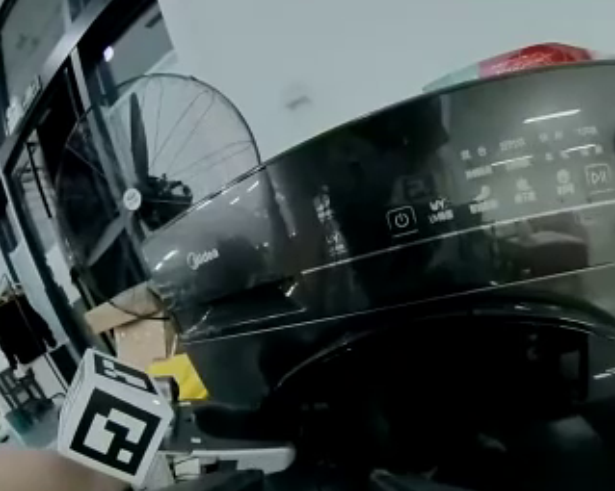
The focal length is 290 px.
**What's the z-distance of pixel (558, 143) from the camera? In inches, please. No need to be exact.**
6 in

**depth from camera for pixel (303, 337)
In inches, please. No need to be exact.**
10 in

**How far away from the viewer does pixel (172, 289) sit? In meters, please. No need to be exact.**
0.31 m

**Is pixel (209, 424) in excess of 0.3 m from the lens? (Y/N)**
N

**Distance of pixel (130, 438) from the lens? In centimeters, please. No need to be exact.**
15 cm

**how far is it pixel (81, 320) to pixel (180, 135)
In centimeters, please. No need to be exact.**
242 cm

